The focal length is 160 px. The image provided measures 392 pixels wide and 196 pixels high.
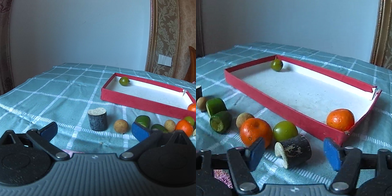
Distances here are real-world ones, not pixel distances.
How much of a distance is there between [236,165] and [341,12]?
938 millimetres

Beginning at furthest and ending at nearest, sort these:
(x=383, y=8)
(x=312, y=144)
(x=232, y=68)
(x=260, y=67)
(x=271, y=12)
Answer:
1. (x=271, y=12)
2. (x=383, y=8)
3. (x=260, y=67)
4. (x=232, y=68)
5. (x=312, y=144)

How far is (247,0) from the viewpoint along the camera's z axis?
34.70 inches

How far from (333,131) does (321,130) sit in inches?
0.81

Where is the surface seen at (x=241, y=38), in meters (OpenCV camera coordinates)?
(-0.372, -0.426, 1.019)

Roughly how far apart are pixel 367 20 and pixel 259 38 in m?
0.691

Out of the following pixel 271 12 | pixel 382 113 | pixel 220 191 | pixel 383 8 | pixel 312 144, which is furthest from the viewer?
pixel 271 12

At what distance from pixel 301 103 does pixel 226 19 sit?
3.315ft

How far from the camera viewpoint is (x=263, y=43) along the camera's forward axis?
0.808m

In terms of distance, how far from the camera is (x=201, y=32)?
1.020 m

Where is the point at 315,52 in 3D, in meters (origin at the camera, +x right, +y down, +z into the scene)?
(0.100, -0.210, 0.699)

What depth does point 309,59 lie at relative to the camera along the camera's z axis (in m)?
0.583

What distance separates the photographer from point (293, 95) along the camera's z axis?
1.111ft

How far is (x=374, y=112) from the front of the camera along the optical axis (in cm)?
30.2

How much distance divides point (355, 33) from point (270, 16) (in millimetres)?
534

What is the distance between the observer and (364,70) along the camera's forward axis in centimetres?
53.0

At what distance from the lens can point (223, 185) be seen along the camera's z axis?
0.053 meters

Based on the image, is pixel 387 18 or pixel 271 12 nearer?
pixel 387 18

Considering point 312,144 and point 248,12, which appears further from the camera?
point 248,12

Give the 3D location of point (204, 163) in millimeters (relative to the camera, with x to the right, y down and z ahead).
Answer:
(-47, 34, 68)

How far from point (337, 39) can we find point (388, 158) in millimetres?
904

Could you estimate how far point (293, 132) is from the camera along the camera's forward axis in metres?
0.208

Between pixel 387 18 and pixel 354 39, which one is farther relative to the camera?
pixel 354 39
